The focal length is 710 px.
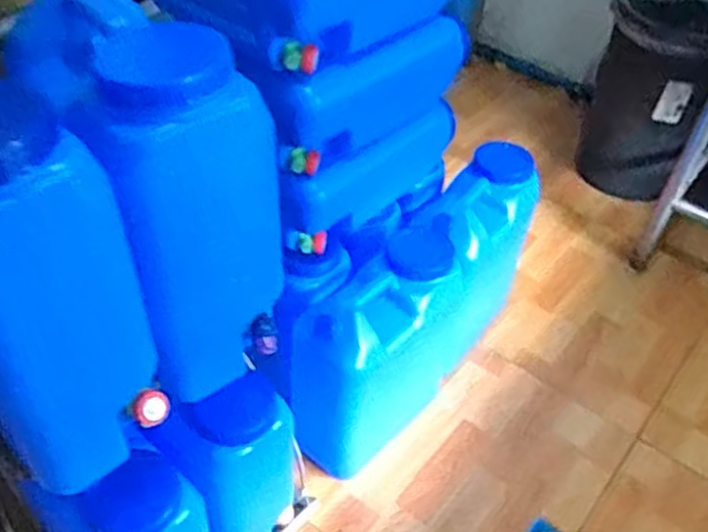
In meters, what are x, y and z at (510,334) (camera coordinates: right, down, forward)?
(0.405, 0.181, 1.884)

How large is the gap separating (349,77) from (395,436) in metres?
0.808

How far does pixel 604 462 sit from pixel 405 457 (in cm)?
45.8

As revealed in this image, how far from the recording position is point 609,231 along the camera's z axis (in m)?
2.253

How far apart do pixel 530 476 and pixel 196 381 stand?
973mm

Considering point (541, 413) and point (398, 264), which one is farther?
point (541, 413)

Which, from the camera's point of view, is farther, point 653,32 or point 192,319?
point 653,32

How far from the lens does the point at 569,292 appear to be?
6.816ft

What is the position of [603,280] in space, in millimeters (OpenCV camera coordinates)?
(724, 44, 2132)

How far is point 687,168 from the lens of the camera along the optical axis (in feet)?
6.420

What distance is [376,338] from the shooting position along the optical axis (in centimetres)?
124.2

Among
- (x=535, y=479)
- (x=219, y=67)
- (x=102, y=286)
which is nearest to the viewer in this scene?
(x=219, y=67)

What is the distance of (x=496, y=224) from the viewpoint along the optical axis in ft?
5.107

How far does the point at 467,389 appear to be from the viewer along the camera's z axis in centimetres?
171.0

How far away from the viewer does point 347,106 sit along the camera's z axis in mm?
1154

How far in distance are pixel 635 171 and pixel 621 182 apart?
52mm

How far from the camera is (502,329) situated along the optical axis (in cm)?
189.9

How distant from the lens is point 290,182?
117.7 centimetres

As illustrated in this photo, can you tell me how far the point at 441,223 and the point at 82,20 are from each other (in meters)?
0.879

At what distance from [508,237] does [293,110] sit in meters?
0.737

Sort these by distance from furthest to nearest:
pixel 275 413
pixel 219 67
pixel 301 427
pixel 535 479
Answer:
1. pixel 535 479
2. pixel 301 427
3. pixel 275 413
4. pixel 219 67

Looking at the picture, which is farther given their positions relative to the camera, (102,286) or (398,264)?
(398,264)

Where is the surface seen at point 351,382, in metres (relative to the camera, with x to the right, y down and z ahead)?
(-0.006, 0.214, 1.292)
